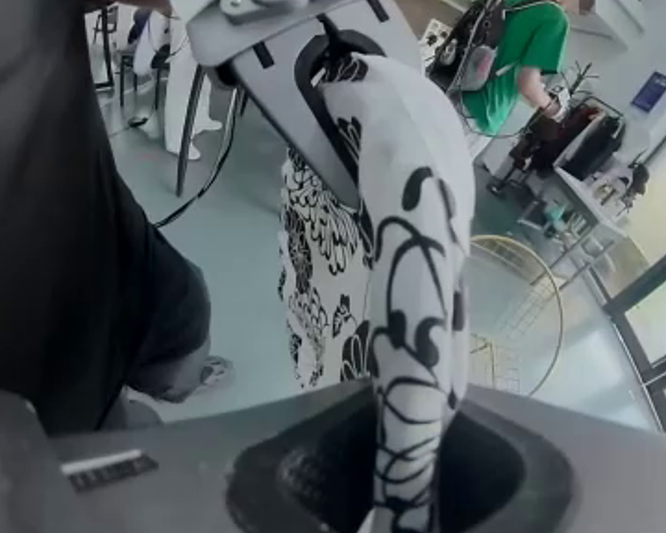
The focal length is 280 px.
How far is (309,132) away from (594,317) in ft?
9.019

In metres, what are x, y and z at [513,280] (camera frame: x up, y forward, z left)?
(-0.122, 1.729, -1.277)

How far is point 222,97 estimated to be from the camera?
2350mm

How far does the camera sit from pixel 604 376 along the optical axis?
4.301 feet

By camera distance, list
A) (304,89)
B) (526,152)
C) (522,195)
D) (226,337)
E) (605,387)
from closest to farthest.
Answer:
(304,89)
(226,337)
(605,387)
(526,152)
(522,195)

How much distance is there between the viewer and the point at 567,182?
1520 mm

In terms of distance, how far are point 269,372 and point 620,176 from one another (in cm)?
285.3

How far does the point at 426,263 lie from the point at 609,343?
2.677m

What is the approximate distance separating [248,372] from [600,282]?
3009 millimetres

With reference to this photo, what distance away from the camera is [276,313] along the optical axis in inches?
45.85

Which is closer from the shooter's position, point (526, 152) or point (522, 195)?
point (526, 152)

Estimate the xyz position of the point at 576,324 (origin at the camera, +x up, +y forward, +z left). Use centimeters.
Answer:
(-49.2, 158.9, -178.9)

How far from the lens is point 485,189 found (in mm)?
2707

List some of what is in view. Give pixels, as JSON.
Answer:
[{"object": "chair", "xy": [520, 309]}]

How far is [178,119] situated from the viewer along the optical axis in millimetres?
1513

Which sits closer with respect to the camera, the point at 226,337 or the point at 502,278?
the point at 226,337

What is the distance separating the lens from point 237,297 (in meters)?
1.175

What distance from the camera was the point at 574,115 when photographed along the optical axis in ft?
5.991
